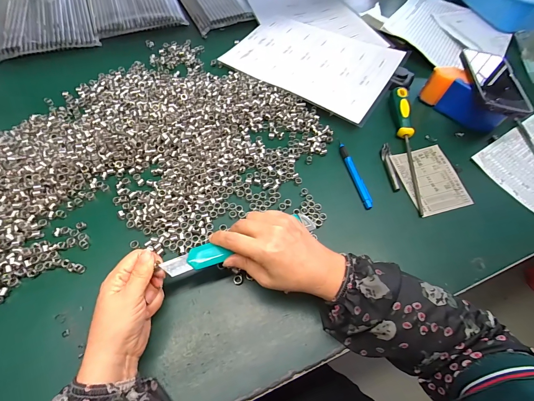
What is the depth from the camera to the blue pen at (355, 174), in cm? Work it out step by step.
Edges: (340, 143), (371, 208)
Real size parallel to the image plane ≈ 11.0 cm
Size in pixels = √((371 − 340)² + (208 − 143)²) = 72 px
Focal length ≈ 280 px
Depth = focal length × real size ÷ size in pixels = 280 × 11.0 ÷ 72 = 42.8 cm
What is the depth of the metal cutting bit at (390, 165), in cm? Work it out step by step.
Edges: (383, 144), (396, 191)
Real size parallel to the image plane ≈ 7.7 cm
Size in pixels = √((396 − 383)² + (191 − 144)²) = 49 px
Depth = focal length × real size ÷ size in pixels = 280 × 7.7 ÷ 49 = 44.0 cm
